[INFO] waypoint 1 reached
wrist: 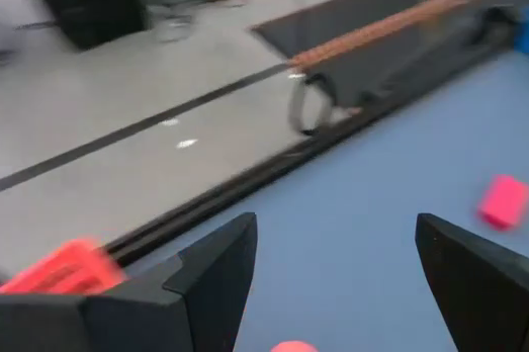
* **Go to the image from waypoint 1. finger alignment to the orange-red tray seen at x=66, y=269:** left by 190 mm, down by 95 mm
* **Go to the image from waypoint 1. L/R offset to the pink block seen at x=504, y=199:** right by 194 mm
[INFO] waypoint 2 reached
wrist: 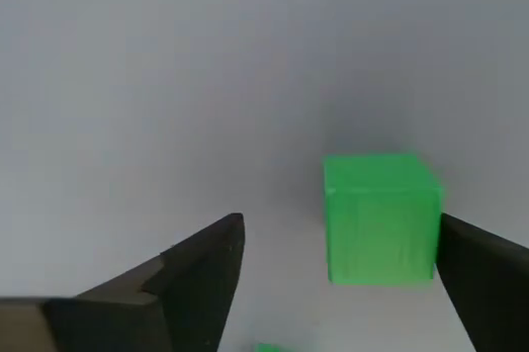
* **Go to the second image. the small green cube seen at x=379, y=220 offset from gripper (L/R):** right by 10 mm
